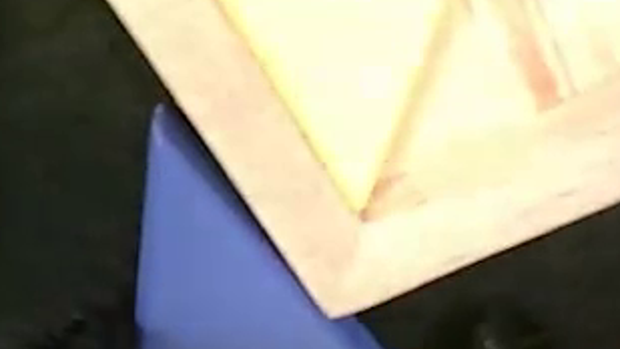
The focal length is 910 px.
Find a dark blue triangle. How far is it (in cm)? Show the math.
Pixel: (231, 329)
Opposite edges: (136, 311), (370, 331)
Span in the image = √((370 - 136)² + (331 - 311)²) = 235 px
Real span ≈ 3.1 cm
Depth = focal length × real span / span in the image = 910 × 3.1 / 235 = 12.0 cm
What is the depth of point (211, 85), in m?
0.10
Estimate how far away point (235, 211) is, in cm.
10.5
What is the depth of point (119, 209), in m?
0.11
